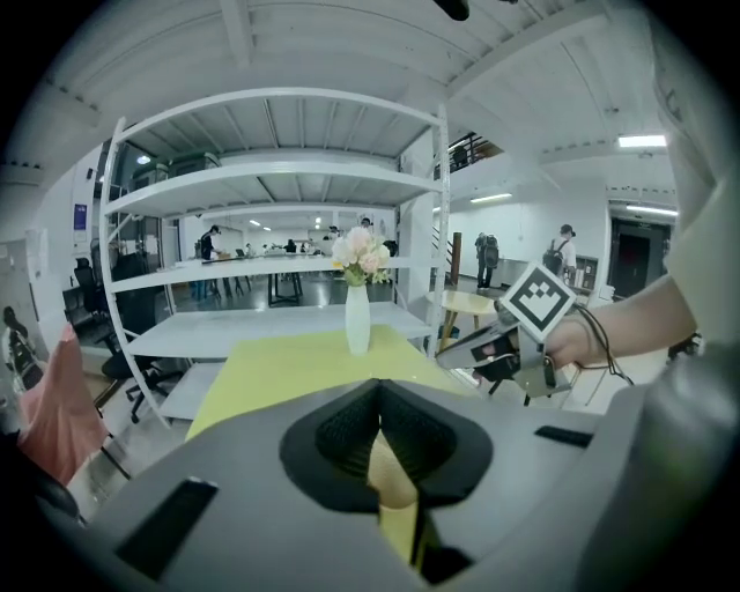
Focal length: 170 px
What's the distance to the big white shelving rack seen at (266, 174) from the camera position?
0.583 m

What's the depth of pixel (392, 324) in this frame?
1.130 m

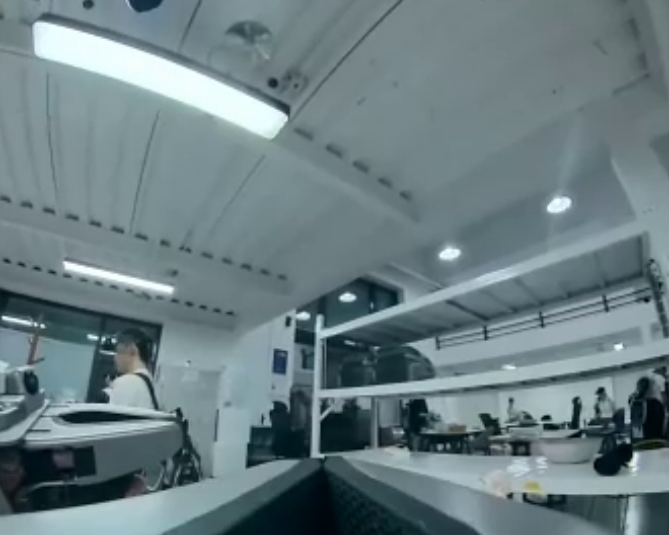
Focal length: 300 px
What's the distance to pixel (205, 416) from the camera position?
4.048 m

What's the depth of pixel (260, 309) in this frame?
4.583 m

